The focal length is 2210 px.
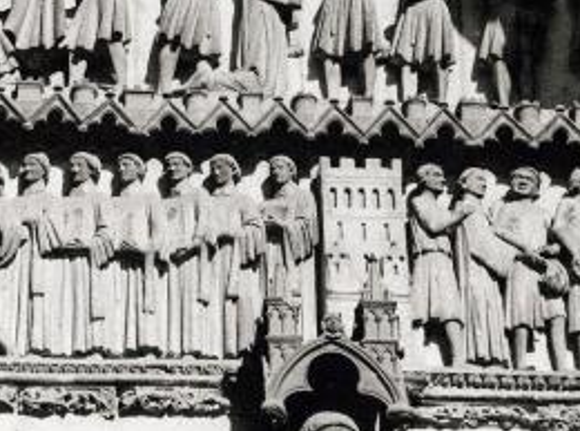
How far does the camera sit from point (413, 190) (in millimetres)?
10896

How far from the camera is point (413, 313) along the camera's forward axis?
34.5 ft

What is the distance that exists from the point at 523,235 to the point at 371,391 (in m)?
1.33

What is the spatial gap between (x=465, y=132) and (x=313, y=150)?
0.76 m

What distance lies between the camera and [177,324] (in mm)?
10393

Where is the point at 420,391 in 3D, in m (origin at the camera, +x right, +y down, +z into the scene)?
(0.60, 0.82, 10.30)

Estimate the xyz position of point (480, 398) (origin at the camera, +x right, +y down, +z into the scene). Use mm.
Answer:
(889, 851, 10360)

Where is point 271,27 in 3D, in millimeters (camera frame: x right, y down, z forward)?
(-97, -959, 11304)

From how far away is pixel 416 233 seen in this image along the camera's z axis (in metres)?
10.7

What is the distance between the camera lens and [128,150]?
35.5 ft

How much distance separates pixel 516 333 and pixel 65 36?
8.87 ft

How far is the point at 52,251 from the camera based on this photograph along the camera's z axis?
34.4 ft

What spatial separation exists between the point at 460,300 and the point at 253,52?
1.70 metres

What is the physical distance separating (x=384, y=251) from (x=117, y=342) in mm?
1369

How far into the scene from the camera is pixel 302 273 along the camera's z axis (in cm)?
1059

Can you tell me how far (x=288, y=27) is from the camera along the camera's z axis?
11.4 m

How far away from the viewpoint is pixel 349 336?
10183 millimetres

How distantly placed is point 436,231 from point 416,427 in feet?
3.26
